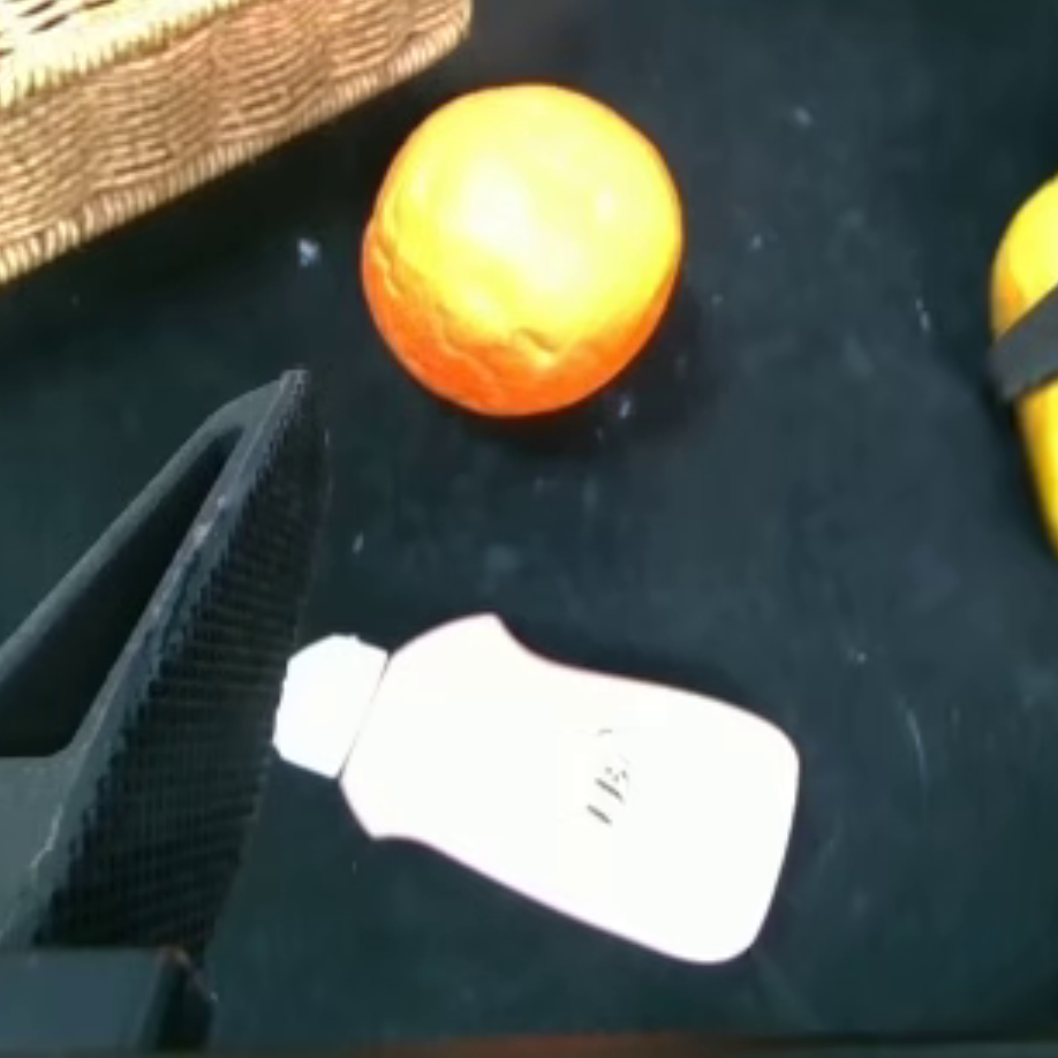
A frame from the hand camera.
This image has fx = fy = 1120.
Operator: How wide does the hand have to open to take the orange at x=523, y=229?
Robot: about 6.6 centimetres
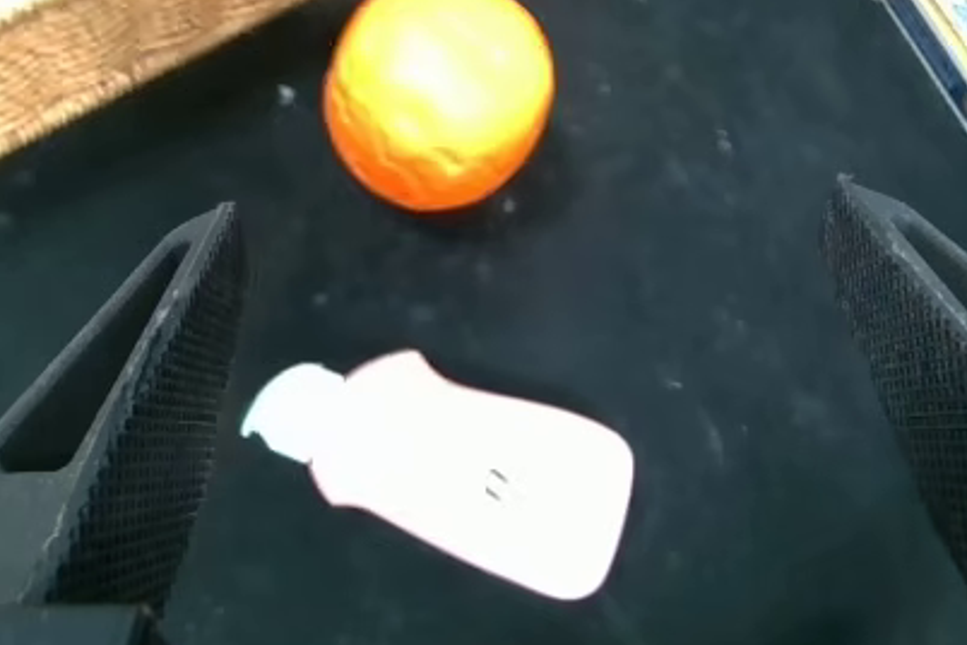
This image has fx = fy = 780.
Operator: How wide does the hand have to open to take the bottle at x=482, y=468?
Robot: about 4.5 centimetres
